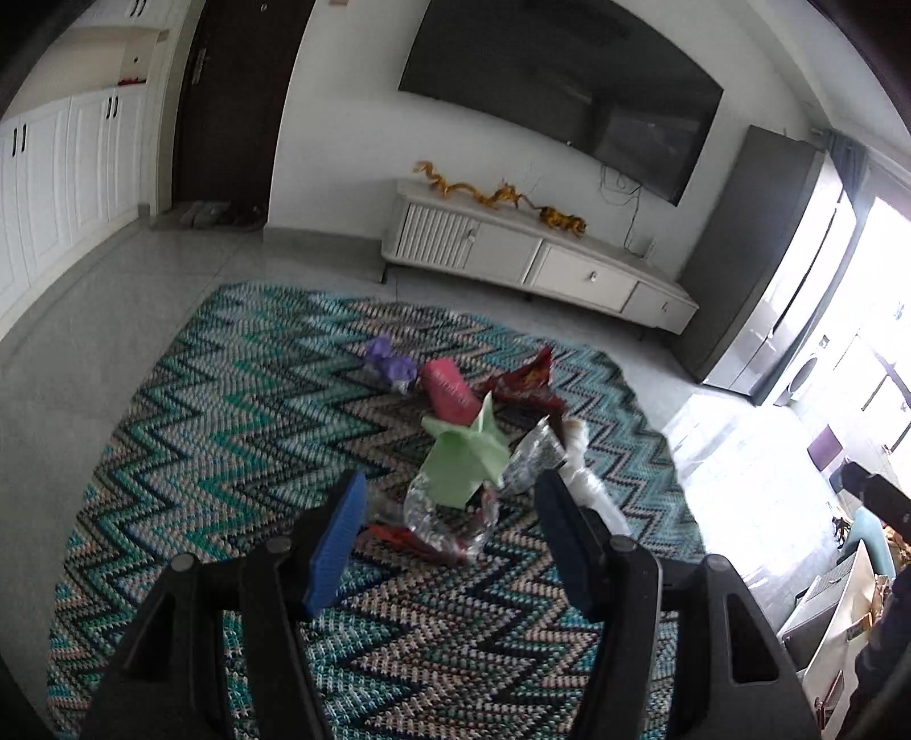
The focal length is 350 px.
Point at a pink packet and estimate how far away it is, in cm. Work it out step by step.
Location: (450, 390)
Opposite edges: (431, 405), (465, 381)
Span in pixels = √((465 − 431)² + (405 − 381)²) = 42 px
Real span ≈ 3.8 cm
Distance from the camera = focal length × real span / span in pixels = 350 × 3.8 / 42 = 31.7 cm
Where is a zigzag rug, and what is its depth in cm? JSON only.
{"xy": [228, 410], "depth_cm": 25.3}
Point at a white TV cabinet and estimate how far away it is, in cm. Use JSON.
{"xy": [536, 262], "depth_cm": 144.8}
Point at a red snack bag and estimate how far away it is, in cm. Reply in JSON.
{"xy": [524, 382], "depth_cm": 34.7}
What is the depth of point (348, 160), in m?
1.256
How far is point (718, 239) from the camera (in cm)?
155.7
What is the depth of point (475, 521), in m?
0.241
